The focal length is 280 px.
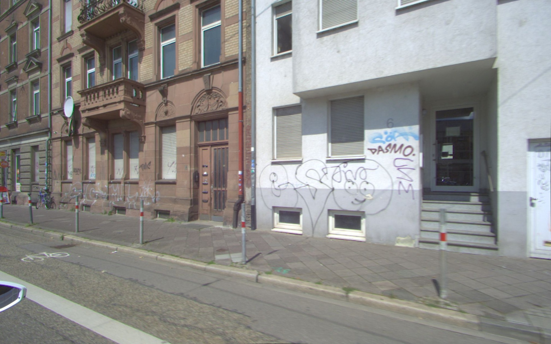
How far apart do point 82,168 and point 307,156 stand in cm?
1156

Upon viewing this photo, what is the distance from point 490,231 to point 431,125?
2.99 meters

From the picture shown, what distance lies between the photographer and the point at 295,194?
7.46 meters

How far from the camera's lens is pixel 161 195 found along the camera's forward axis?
10.4m

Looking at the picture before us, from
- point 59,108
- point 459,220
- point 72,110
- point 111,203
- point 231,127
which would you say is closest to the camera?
point 459,220

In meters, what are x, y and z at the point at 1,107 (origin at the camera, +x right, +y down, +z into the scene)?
(-18.15, -4.41, 18.61)

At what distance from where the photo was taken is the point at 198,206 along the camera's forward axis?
31.9 feet

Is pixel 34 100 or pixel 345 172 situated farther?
pixel 34 100

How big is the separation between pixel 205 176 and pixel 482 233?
7.76 m

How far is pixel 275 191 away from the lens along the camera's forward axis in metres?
7.80

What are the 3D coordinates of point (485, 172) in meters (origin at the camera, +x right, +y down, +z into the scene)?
(5.10, -0.11, 6.84)

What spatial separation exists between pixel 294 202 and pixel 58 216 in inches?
393

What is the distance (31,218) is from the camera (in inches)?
447

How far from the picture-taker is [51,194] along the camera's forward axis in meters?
14.8

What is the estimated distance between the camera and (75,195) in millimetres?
13460

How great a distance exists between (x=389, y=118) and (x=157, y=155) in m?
8.15

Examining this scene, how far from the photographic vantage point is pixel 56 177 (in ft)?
48.0

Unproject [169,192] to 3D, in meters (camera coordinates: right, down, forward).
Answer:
(-3.83, 0.54, 10.16)

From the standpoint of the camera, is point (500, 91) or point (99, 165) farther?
point (99, 165)

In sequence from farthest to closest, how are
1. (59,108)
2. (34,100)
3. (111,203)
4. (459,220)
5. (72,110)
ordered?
(34,100)
(59,108)
(72,110)
(111,203)
(459,220)

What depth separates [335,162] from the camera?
22.6 feet

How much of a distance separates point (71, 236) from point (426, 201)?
363 inches

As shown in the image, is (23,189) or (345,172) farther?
(23,189)
